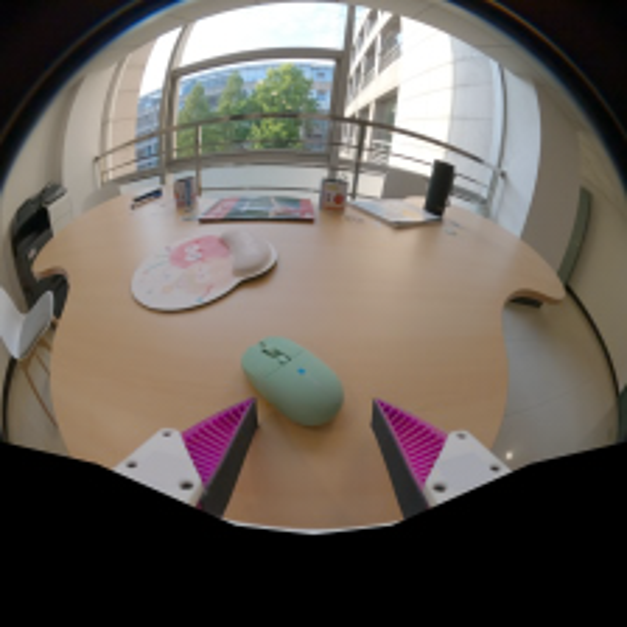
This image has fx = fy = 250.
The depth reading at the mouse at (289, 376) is 0.193 meters.
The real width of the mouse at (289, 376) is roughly 0.052 meters.
